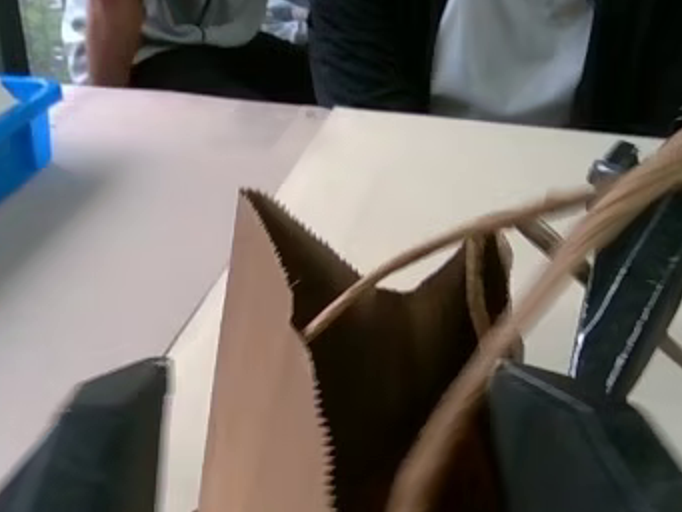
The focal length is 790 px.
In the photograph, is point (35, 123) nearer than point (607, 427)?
No

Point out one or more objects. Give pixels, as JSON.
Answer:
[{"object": "open paper bag", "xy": [397, 445]}]

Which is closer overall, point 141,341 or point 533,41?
point 141,341

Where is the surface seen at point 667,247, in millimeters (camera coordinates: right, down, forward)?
(54, -1, 137)

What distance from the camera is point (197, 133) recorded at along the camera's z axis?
0.636 meters

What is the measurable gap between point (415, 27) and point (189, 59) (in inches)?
16.64

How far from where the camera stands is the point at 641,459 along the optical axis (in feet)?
0.244

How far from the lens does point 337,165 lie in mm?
592

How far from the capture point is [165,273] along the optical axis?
0.446 meters

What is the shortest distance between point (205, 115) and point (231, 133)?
5.7cm

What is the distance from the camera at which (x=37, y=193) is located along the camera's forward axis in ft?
1.747

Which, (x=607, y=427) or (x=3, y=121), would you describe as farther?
(x=3, y=121)

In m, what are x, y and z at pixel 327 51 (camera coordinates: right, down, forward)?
(-0.018, -0.235, 0.945)

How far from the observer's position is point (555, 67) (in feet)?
3.160

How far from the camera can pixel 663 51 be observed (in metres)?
0.951

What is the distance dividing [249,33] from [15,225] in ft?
2.794

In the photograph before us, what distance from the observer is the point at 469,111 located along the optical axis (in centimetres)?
96.7

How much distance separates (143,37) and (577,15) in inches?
24.25
